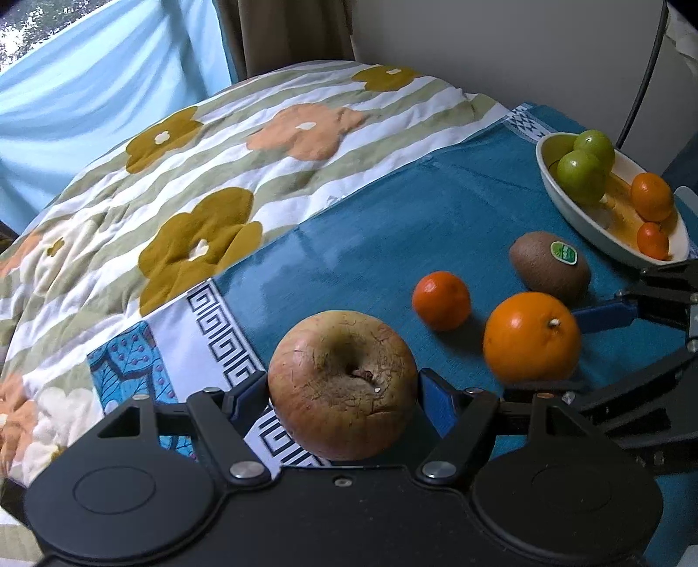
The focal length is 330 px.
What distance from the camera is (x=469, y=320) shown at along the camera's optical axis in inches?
8.07

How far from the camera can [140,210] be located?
2.055 feet

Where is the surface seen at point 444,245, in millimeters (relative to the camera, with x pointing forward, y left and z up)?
(240, -78, 43)

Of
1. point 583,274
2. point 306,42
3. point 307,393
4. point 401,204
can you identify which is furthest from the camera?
point 306,42

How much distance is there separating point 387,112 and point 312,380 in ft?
2.616

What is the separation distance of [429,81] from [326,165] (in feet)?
1.522

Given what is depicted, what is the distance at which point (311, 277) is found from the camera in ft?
0.769

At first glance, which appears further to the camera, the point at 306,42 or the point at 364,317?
the point at 306,42

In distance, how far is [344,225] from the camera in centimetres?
26.0

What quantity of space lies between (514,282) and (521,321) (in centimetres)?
7.7

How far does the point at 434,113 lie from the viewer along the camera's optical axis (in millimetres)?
689

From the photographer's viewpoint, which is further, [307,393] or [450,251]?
[450,251]

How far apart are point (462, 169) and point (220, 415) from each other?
0.994ft

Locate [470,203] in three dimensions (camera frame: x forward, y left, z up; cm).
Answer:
(26.2, -11.2, 8.7)

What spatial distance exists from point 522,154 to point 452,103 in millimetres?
519

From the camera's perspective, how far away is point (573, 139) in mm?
275

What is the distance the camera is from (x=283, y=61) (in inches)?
42.41

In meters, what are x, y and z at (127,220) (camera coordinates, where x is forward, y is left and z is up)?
(0.615, 0.499, 0.188)

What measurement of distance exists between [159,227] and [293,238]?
1.549ft

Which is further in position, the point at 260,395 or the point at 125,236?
the point at 125,236

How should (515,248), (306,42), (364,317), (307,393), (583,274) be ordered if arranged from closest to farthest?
(307,393), (364,317), (583,274), (515,248), (306,42)

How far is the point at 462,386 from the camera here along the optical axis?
182 millimetres

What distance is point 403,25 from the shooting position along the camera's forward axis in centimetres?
86.5
